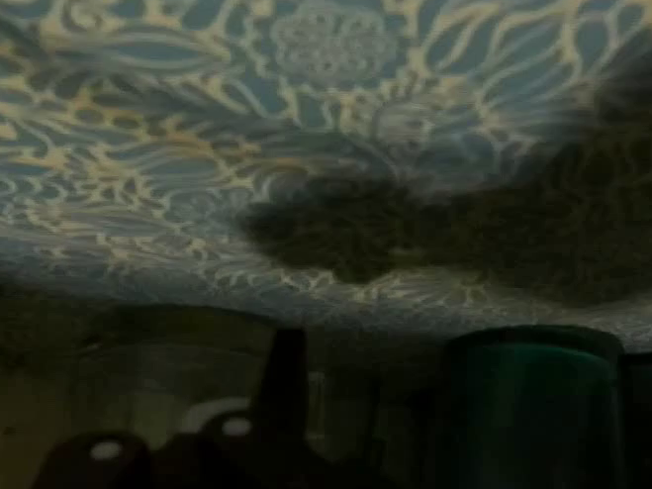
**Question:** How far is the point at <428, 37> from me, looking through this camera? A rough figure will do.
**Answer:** 9 centimetres

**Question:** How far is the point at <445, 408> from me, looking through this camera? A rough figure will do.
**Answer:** 26 centimetres

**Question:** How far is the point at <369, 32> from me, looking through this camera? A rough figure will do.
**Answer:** 9 centimetres

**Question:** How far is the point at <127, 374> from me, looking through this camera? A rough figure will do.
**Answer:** 22 centimetres

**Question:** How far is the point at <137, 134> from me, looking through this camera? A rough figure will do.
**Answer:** 12 centimetres

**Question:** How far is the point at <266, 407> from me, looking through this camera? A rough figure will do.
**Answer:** 12 centimetres

